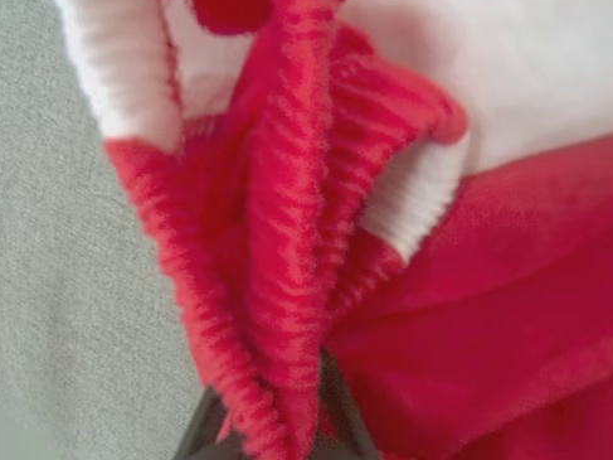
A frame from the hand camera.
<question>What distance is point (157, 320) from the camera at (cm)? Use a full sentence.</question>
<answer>The distance between the lens and point (157, 320) is 20.3 cm.</answer>
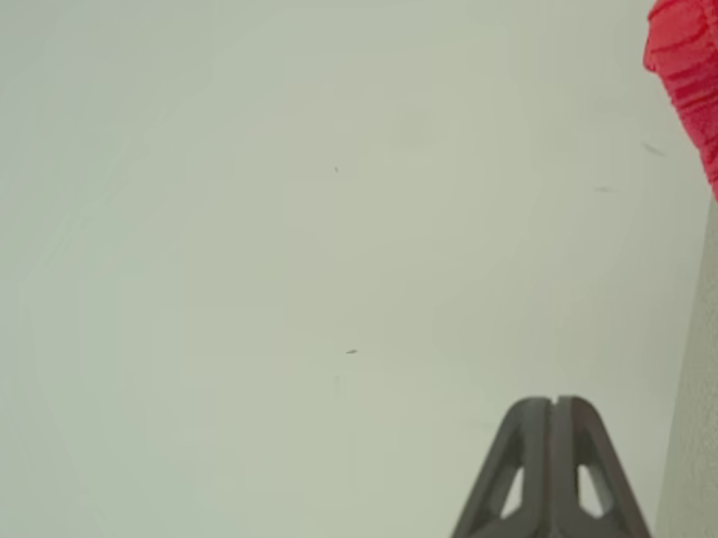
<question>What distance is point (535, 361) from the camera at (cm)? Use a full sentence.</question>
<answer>The distance between the lens and point (535, 361) is 63.3 cm.</answer>
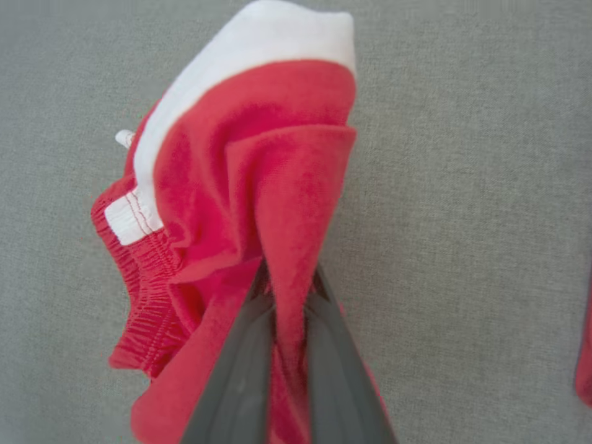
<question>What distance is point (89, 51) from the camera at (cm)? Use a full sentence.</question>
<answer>The distance between the lens and point (89, 51) is 25.1 cm.</answer>
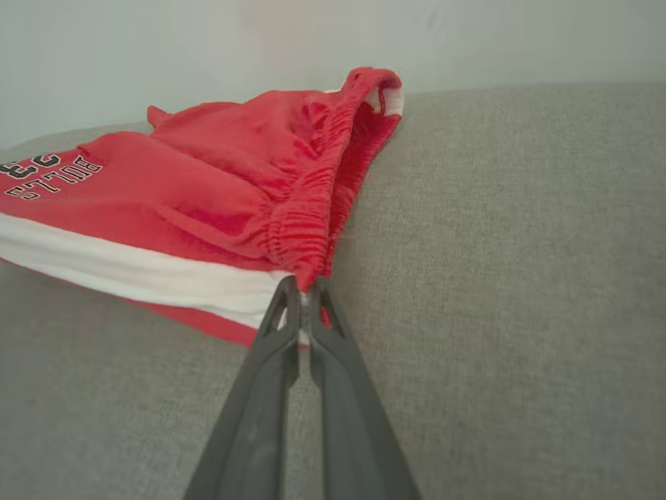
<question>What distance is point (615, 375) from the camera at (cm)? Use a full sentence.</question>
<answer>The distance between the lens and point (615, 375) is 11.0 cm.</answer>
